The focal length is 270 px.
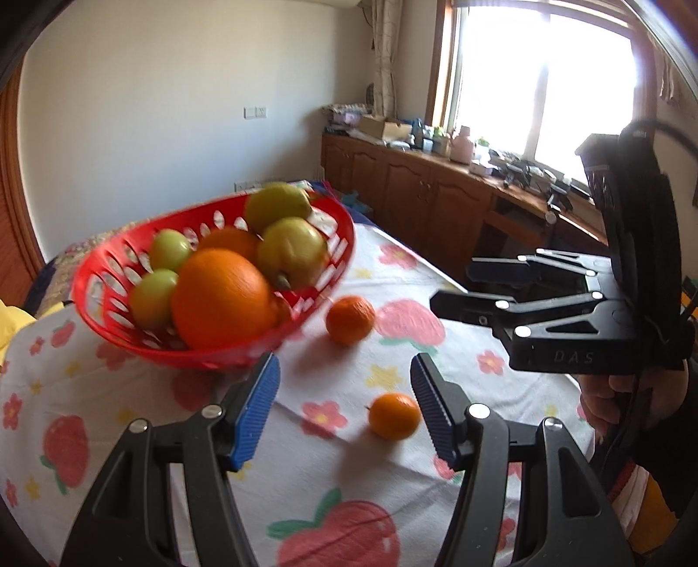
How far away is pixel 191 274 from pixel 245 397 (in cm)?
11.5

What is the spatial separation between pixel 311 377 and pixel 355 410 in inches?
1.81

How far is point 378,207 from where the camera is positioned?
1746 mm

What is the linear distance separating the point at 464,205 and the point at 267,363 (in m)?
1.33

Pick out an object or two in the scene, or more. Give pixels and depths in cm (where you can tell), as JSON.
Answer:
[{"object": "red plastic basket", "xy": [108, 305]}, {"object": "wooden cabinet", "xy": [436, 201], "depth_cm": 133.6}]

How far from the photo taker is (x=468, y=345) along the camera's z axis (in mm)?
255

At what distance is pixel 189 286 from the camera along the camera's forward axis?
6.12 inches

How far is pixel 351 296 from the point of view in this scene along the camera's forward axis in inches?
9.53

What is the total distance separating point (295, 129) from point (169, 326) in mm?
2125

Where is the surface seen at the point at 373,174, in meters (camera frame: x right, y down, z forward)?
(0.187, -0.771, 1.670)

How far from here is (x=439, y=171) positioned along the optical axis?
1.25 m

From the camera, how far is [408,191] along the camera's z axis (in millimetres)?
1481

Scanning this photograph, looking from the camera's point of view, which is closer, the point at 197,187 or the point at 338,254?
the point at 338,254

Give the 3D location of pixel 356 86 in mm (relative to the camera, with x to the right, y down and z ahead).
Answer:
(91, -1755, 1821)

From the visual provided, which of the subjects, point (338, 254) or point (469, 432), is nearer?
point (469, 432)

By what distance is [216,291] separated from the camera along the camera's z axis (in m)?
0.16

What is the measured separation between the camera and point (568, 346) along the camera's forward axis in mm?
80

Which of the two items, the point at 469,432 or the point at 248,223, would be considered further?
the point at 248,223
